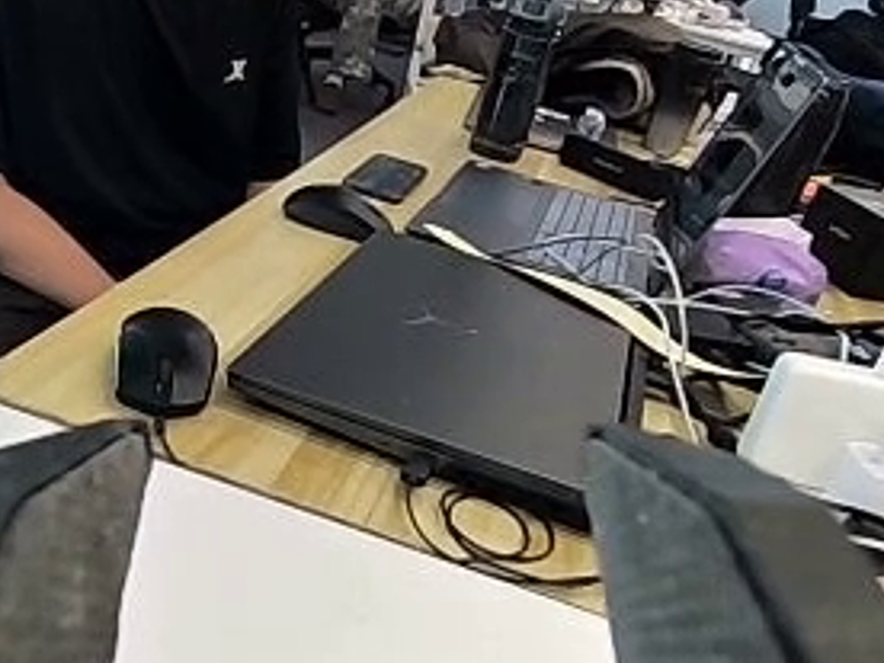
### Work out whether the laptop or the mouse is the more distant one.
Between the laptop and the mouse, the one lying at greater depth is the laptop.

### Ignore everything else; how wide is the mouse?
Edge to edge, the mouse spans 0.057 metres.

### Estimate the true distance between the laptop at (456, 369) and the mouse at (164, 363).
The 3D distance between the laptop and the mouse comes to 0.204 metres.

